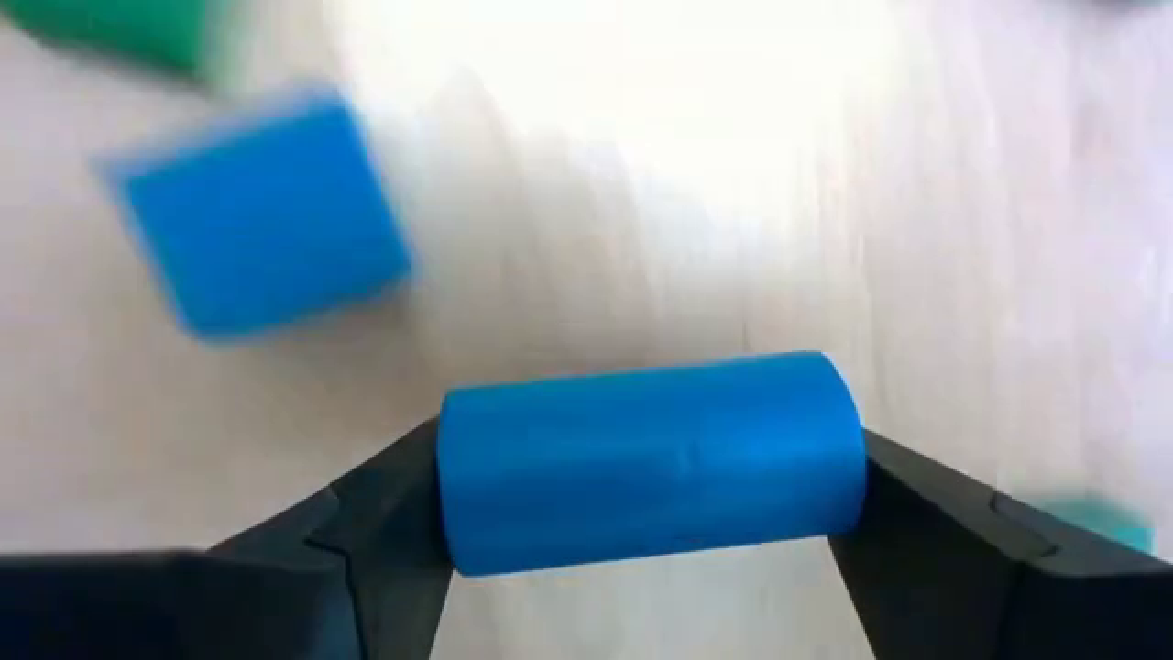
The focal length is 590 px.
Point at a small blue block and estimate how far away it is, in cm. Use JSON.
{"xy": [263, 219], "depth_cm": 9.1}
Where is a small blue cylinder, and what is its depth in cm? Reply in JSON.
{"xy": [657, 461], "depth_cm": 8.0}
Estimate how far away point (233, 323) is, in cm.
9.4
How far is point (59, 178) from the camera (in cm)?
10.8
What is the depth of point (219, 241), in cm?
9.1
